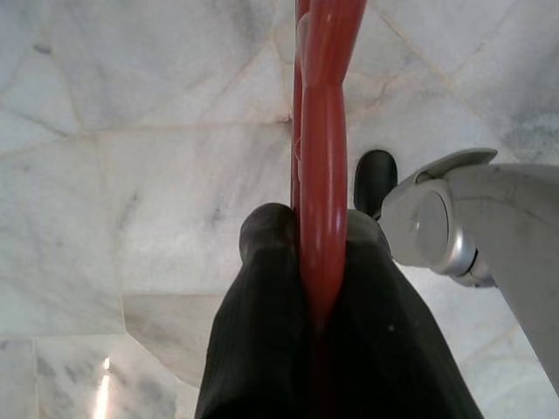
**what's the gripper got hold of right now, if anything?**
a glossy red plastic object

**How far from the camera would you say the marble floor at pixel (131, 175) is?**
Roughly 64.4 cm

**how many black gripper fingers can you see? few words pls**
two fingers

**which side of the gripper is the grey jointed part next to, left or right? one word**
right

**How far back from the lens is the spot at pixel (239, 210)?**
Roughly 64.1 cm

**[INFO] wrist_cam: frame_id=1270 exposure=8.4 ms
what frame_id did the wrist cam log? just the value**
1270

